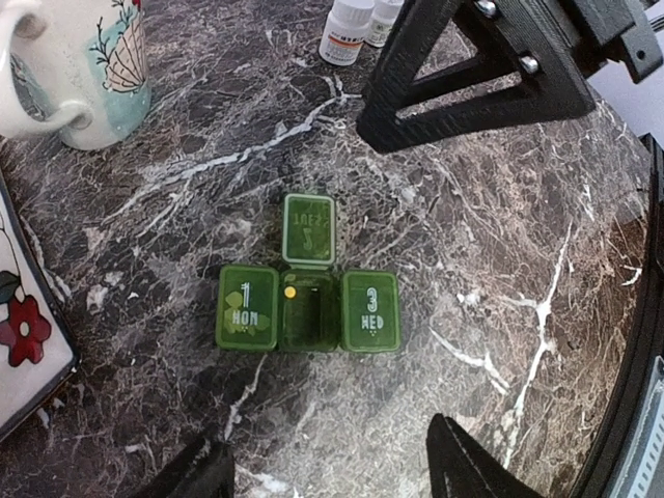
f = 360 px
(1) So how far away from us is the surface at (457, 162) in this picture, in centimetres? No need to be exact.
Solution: Around 25 centimetres.
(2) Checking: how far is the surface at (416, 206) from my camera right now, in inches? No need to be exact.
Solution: Around 9 inches.
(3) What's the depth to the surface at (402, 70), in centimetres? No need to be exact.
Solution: Around 10 centimetres.
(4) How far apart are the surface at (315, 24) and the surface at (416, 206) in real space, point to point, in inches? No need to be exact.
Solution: Around 8 inches.
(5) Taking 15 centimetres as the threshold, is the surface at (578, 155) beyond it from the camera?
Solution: Yes.
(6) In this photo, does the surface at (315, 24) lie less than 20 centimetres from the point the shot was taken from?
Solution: No.
